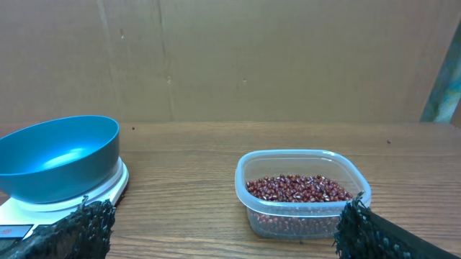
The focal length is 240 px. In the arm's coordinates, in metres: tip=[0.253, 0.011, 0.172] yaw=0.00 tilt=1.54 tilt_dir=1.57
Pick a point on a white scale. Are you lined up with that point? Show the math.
White scale: pixel (23, 215)
Going straight down, the gripper lands: below the picture
Error right in the picture ≈ -0.277 m
Error up in the picture ≈ 0.153 m
Picture right, in the arm's axes = (cos(yaw), sin(yaw)) = (cos(0.00), sin(0.00)) = (1.000, 0.000)
Picture up, in the arm's axes = (-sin(yaw), cos(yaw)) = (0.000, 1.000)
Move = error right * picture right + error up * picture up = -0.277 * (1.000, 0.000) + 0.153 * (0.000, 1.000) = (-0.277, 0.153) m
Goal = tip + move = (0.253, 0.011) + (-0.277, 0.153) = (-0.024, 0.164) m
Distance to move = sqrt((-0.277)^2 + 0.153^2) = 0.316 m
Lined up (within 0.02 m)? 0.316 >= 0.02, so no
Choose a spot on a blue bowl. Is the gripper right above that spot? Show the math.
Blue bowl: pixel (60, 154)
Going straight down, the gripper lands: below the picture
Error right in the picture ≈ -0.291 m
Error up in the picture ≈ 0.261 m
Picture right, in the arm's axes = (cos(yaw), sin(yaw)) = (cos(0.00), sin(0.00)) = (1.000, 0.000)
Picture up, in the arm's axes = (-sin(yaw), cos(yaw)) = (0.000, 1.000)
Move = error right * picture right + error up * picture up = -0.291 * (1.000, 0.000) + 0.261 * (0.000, 1.000) = (-0.291, 0.261) m
Goal = tip + move = (0.253, 0.011) + (-0.291, 0.261) = (-0.038, 0.272) m
Distance to move = sqrt((-0.291)^2 + 0.261^2) = 0.391 m
Lined up (within 0.02 m)? 0.391 >= 0.02, so no
